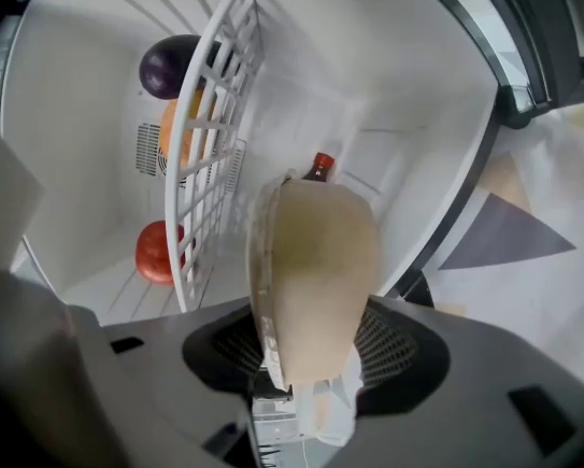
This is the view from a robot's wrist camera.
the container at (315, 272) camera distance (inches): 2.3
the spot at (408, 184) farther than the spot at (404, 320) by (inches): 2.3
distance camera to the spot at (202, 292) (inches): 9.6
range to the spot at (446, 130) (inches): 2.9
more distant: the spot at (223, 173) or the spot at (195, 107): spot at (223, 173)
the spot at (202, 292) to the container at (315, 272) dist (inches): 9.9
viewer distance to the spot at (360, 234) (inches): 2.5
real distance the spot at (360, 234) to the spot at (195, 107) (inches): 6.7
